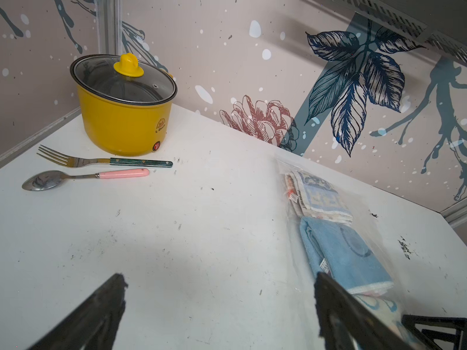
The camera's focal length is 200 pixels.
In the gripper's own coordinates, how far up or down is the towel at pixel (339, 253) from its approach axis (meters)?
0.200 m down
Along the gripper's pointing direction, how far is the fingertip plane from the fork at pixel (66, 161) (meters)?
around 0.251 m
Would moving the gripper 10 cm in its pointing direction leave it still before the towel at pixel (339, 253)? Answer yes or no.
yes
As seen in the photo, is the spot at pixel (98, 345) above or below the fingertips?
below
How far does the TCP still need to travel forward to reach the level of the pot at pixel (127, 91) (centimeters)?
around 27.4 cm
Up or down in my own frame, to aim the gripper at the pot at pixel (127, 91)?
up
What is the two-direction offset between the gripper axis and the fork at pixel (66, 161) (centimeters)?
26.4 cm to the left, then 5.2 cm down
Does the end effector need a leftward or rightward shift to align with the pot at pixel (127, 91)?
left
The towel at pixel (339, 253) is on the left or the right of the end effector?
right
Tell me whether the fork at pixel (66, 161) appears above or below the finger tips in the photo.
above
